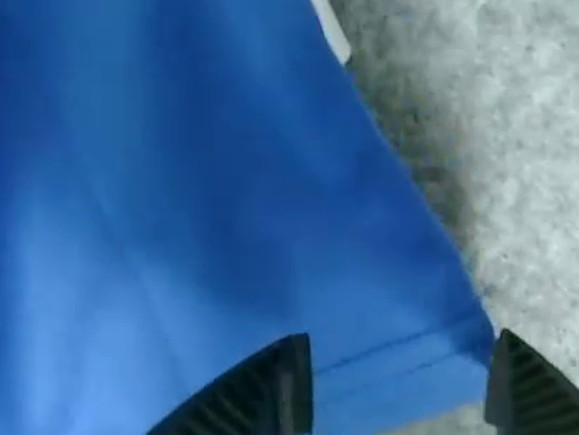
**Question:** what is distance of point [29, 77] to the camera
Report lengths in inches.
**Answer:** 5.1 in

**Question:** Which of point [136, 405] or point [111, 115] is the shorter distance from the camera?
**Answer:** point [111, 115]

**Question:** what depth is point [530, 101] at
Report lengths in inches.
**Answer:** 4.8 in

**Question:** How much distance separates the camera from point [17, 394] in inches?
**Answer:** 5.9 in

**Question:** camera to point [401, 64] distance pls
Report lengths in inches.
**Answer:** 4.8 in

